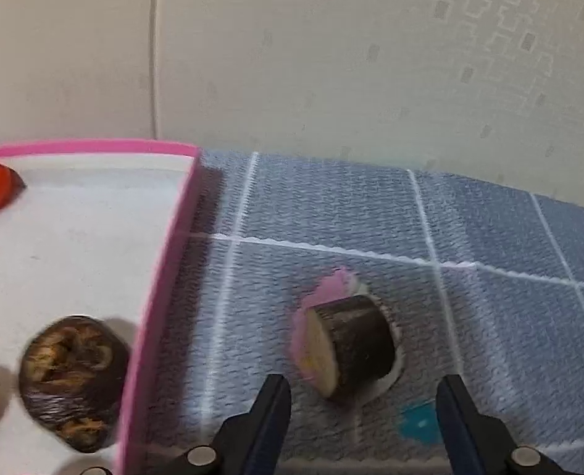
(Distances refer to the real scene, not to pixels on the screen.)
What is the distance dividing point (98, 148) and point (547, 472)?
233 mm

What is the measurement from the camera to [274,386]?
0.102m

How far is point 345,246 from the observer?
0.623 feet

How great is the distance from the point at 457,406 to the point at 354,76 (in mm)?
192

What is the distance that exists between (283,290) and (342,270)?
0.031 meters

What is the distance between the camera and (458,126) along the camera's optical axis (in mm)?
232

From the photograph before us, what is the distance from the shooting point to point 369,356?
11.9cm

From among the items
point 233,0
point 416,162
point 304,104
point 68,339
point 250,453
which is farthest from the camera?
point 416,162

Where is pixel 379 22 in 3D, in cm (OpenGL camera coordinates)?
(4.4, 12.5, -18.9)

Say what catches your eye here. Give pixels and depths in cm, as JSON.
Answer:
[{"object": "dark wrinkled fruit", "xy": [75, 382], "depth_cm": 10.1}, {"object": "cut eggplant chunk", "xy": [349, 354], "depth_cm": 11.7}, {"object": "pink-rimmed tray", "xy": [160, 276], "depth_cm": 13.5}]

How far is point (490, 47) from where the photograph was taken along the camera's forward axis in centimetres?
19.0

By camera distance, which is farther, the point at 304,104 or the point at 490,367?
the point at 304,104

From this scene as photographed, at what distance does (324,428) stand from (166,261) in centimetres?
8.7

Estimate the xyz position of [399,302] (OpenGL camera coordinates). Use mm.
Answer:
(49, -30, -168)

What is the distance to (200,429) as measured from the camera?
0.394 feet

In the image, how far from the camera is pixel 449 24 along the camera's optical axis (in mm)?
184

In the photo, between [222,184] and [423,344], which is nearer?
[423,344]

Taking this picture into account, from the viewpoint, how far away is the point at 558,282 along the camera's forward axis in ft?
0.617
